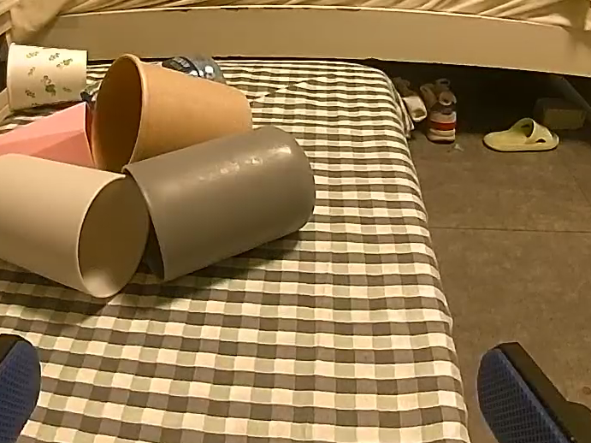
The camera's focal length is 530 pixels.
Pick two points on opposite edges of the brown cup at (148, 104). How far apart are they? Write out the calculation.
True size ≈ 9.5 cm
Endpoints: (92, 122), (218, 82)
Size in pixels = √((218 - 92)² + (122 - 82)²) = 132 px
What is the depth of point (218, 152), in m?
0.301
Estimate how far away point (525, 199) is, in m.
1.215
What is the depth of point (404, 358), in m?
0.253
